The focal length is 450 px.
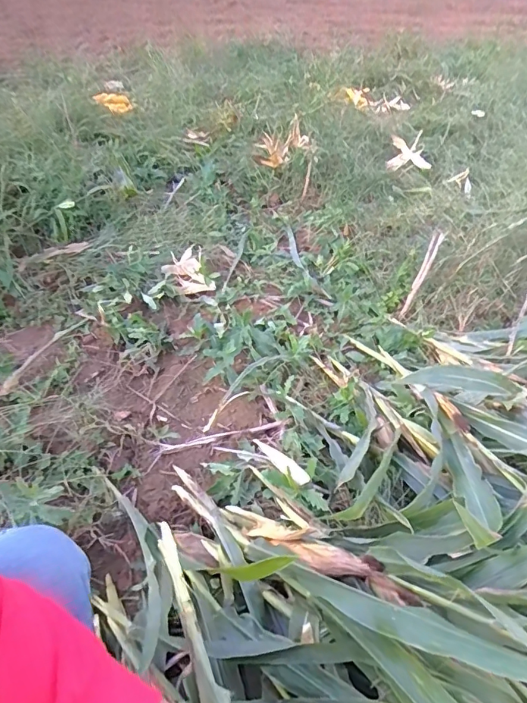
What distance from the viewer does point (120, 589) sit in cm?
90.9

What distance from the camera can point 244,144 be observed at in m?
2.49

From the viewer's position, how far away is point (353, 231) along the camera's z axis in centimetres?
184.1

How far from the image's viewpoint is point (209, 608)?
30.87 inches

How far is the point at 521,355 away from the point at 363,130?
1721mm

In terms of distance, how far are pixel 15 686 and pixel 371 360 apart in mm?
1194

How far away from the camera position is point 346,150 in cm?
232.0

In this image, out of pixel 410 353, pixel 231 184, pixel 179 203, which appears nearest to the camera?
pixel 410 353

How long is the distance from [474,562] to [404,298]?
981 millimetres

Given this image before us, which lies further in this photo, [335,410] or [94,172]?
[94,172]

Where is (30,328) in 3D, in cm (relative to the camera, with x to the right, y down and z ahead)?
(-70.0, -7.1, 135.5)

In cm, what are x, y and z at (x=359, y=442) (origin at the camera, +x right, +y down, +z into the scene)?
(23.2, 22.0, 108.7)

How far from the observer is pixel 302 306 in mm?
1565

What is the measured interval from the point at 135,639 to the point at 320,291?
1.18m

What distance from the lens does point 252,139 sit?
2.56 m

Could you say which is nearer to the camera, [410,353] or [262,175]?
[410,353]

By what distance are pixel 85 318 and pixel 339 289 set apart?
856 mm

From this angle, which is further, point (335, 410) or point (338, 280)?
point (338, 280)

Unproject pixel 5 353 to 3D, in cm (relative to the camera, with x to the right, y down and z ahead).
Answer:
(-69.9, 0.6, 122.2)

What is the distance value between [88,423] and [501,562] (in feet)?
3.03

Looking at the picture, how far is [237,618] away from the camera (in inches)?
29.71

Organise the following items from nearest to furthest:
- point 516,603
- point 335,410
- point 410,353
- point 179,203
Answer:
point 516,603 < point 335,410 < point 410,353 < point 179,203

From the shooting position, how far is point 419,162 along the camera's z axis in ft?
8.57
